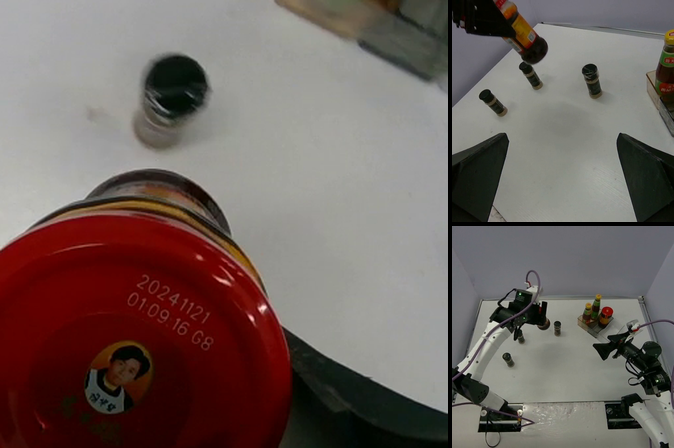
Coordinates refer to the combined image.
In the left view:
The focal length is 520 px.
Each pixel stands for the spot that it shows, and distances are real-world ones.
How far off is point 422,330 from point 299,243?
134 mm

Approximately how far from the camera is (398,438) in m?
0.062

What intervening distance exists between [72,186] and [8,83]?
0.099m

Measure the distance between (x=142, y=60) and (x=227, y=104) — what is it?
0.261ft

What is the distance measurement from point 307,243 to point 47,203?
0.722 feet

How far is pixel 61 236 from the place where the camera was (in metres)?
0.095

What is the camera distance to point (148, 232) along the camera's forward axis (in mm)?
97

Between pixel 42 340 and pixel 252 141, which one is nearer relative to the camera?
pixel 42 340

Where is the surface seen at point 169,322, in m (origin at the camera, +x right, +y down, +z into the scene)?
(-0.010, 0.019, 0.097)

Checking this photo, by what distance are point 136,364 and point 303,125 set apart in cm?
38.8

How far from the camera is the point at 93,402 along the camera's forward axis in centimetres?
9.8

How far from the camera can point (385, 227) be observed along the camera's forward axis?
470 mm

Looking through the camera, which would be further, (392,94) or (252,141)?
(392,94)

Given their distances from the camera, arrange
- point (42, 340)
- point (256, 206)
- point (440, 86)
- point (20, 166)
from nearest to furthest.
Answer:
point (42, 340) → point (20, 166) → point (256, 206) → point (440, 86)

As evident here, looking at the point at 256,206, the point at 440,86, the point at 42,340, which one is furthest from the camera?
the point at 440,86

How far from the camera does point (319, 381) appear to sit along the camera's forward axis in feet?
0.310

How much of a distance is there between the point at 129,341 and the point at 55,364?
0.051 feet

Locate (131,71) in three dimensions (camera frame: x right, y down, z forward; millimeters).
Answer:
(-78, -126, 431)

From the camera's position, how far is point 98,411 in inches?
3.85

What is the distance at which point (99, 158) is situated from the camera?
16.49 inches

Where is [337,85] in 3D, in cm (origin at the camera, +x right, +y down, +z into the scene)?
(9.6, -11.9, 47.0)

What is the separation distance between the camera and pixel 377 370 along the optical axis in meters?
0.458

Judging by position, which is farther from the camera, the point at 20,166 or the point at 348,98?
the point at 348,98
